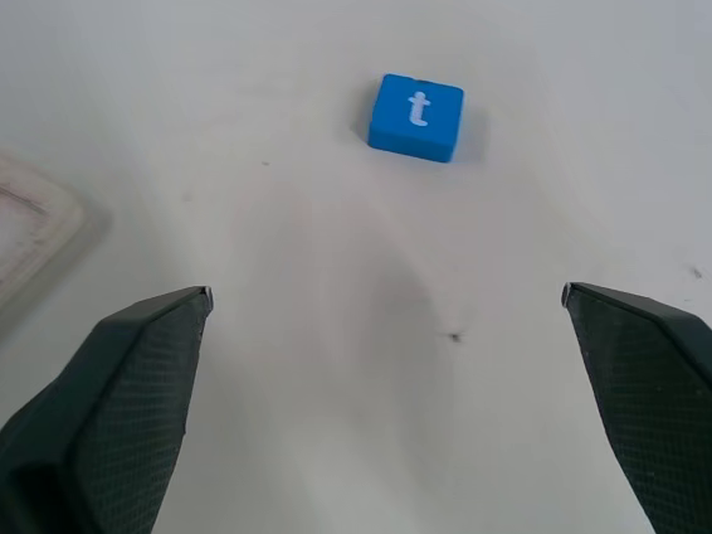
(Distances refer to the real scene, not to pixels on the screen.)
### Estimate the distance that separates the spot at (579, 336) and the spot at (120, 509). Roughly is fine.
Around 85 mm, point to point.

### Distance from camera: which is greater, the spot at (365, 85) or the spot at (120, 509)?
The spot at (365, 85), it's more distant.

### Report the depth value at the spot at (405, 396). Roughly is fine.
The camera is 142 mm from the spot at (405, 396).

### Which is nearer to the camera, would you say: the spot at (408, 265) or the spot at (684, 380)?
Looks like the spot at (684, 380).

